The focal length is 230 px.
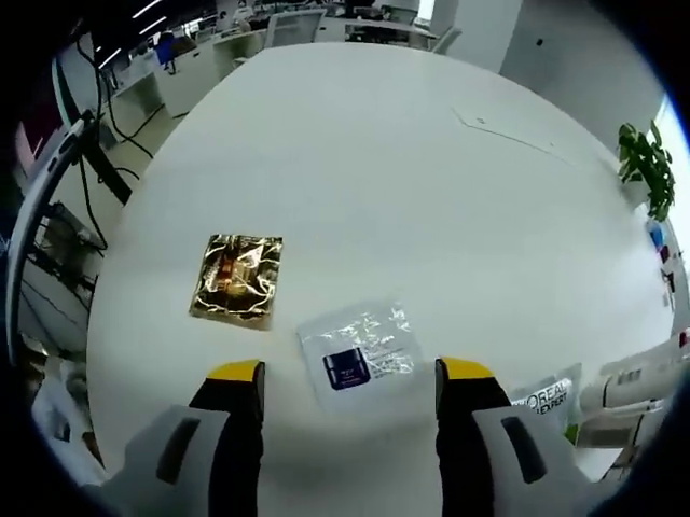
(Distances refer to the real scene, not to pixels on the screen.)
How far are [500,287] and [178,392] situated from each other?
0.25 meters

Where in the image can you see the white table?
[431,194]

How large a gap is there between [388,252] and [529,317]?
0.13 meters

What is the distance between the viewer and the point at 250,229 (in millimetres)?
161

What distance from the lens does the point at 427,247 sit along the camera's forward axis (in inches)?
6.23

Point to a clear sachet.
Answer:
[360,353]

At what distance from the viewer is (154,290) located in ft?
0.45

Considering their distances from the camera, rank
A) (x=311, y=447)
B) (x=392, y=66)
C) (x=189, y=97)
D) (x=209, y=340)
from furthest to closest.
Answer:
(x=189, y=97)
(x=392, y=66)
(x=209, y=340)
(x=311, y=447)

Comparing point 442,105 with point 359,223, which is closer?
point 359,223

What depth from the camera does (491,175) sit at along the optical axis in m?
0.20

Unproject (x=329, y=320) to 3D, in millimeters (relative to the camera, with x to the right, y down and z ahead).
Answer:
(-12, 38, 134)

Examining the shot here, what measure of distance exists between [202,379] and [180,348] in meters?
0.03

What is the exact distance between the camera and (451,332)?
0.431ft

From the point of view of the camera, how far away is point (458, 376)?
73 mm

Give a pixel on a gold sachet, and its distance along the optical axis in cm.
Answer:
(238, 278), 14.4 cm

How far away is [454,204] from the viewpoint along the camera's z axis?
0.586 feet

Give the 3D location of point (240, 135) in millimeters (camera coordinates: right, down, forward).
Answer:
(-130, -146, 220)

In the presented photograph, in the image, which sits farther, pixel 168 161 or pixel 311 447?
pixel 168 161

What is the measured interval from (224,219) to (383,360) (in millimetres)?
159

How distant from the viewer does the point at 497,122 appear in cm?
27.4
